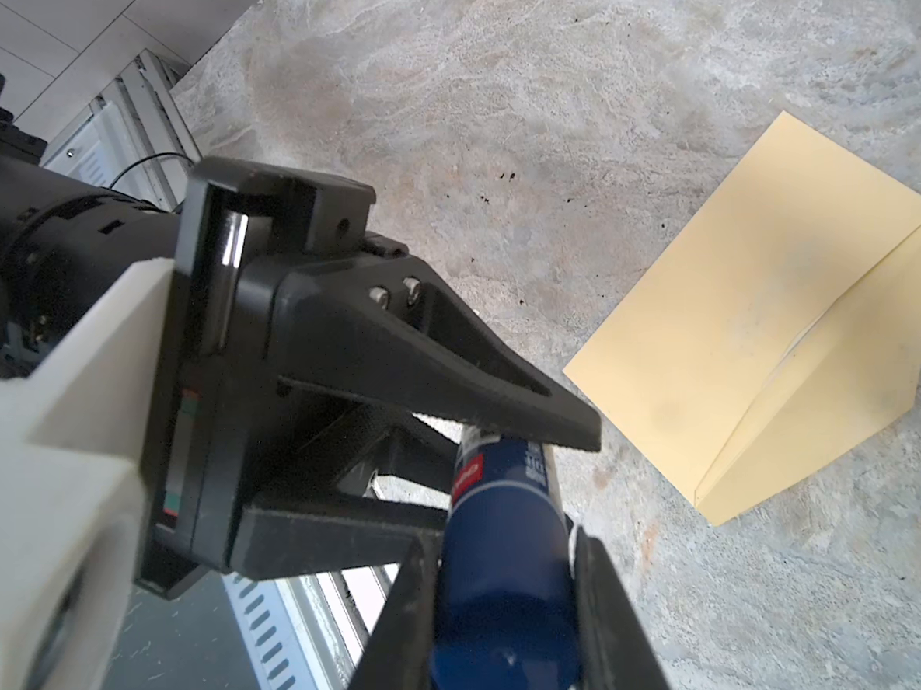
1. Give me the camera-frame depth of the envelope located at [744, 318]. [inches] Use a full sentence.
Relative to the camera, the envelope located at [744, 318] sits at a depth of 12.9 inches.
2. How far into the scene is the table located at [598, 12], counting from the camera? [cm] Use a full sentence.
Measured from the camera, the table located at [598, 12] is 41.6 centimeters away.
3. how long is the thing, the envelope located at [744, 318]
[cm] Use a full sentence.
Judging from the image, the envelope located at [744, 318] is about 21.9 centimeters long.
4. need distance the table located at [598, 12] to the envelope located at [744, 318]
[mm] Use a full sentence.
The table located at [598, 12] and the envelope located at [744, 318] are 250 millimeters apart.
